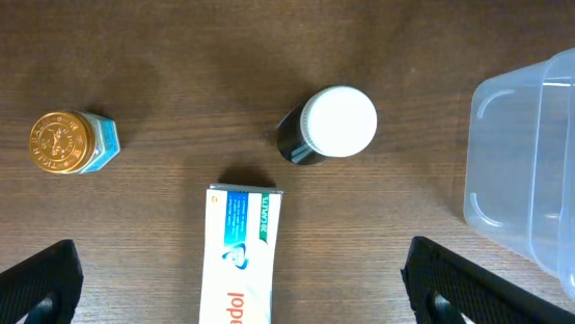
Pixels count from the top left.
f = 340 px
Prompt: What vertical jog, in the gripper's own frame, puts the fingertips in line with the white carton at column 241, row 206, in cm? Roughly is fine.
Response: 7cm down

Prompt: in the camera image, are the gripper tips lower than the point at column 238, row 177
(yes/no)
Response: Yes

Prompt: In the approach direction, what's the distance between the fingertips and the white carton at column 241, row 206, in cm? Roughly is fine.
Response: 11cm

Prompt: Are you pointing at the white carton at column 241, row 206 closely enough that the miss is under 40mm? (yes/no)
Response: No

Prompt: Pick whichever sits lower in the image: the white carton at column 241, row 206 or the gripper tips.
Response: The gripper tips

